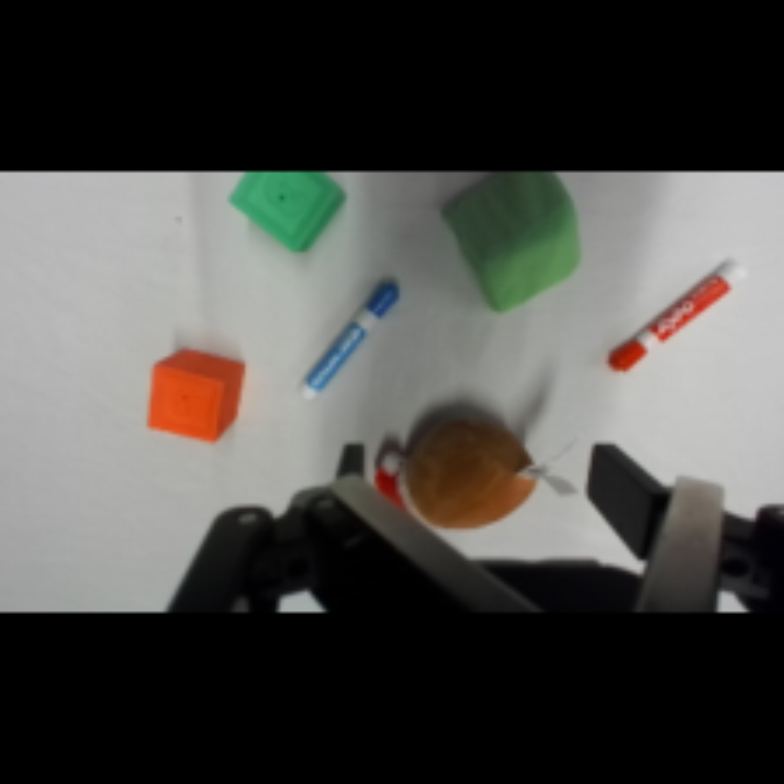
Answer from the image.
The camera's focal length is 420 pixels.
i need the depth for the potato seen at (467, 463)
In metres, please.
0.332 metres
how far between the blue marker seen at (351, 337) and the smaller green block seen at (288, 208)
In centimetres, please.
10.8 centimetres
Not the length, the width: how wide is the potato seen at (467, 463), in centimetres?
10.1 centimetres
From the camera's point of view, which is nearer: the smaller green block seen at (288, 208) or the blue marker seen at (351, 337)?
the smaller green block
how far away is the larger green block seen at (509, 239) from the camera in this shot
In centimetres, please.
31.8 centimetres
